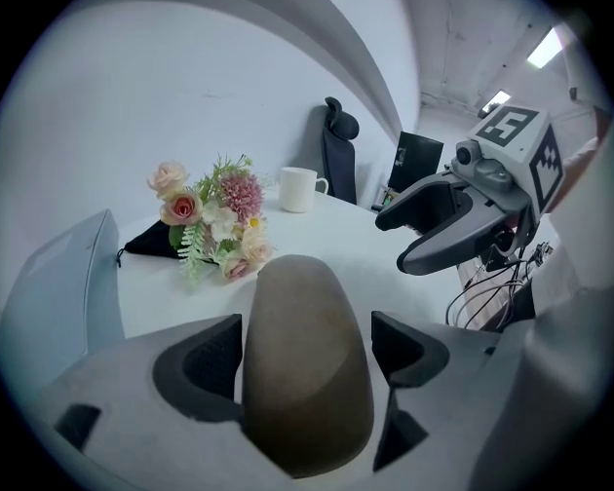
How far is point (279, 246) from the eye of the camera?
0.711ft

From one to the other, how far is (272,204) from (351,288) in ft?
0.964

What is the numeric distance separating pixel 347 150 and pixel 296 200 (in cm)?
67.2

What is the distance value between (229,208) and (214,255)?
5.1 cm

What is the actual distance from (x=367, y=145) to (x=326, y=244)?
1482 millimetres

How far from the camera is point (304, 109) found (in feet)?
1.701

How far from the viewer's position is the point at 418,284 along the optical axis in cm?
20.3

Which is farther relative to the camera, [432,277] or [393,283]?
[432,277]

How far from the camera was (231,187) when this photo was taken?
0.498 feet

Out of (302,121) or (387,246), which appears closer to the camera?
(387,246)

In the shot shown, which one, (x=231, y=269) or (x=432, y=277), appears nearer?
(x=231, y=269)

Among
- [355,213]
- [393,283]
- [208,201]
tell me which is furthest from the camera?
[355,213]

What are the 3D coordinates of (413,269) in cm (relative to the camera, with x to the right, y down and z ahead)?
(8.0, 1.8, 9.6)

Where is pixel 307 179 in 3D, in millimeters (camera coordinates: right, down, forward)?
(1, -148, 314)

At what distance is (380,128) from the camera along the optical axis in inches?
50.72

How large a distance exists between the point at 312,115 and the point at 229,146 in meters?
0.456

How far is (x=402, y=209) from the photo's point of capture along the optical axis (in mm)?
152

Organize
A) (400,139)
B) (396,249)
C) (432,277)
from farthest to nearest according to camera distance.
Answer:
(400,139)
(396,249)
(432,277)

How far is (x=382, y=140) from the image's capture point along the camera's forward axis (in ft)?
4.835

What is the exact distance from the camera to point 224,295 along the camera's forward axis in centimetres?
13.6

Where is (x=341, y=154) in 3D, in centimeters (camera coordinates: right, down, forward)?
(18.4, -48.7, 69.9)

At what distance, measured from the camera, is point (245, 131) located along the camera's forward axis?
391mm

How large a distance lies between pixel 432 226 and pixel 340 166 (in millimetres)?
670
